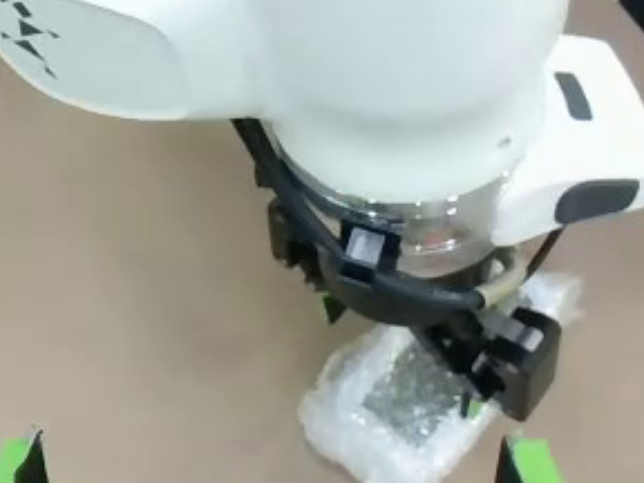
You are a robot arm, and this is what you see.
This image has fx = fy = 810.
I need to know which of pixel <443, 121> and pixel <273, 401> is farther from the camera.

Pixel <273, 401>.

Compute the depth of pixel <481, 316> in camera coordinates.

32.9 centimeters.

What's the distance to pixel <472, 457> from the camera position?

46.2 centimeters.

Which lies at a shorter distance from the camera: pixel <182, 269> or pixel <341, 383>?

Pixel <341, 383>.

Does pixel <166, 421> lie beyond 110 centimeters of the camera?

No.

Straight-line distance, pixel <472, 457> to pixel <341, 383>?

10.1 centimeters.

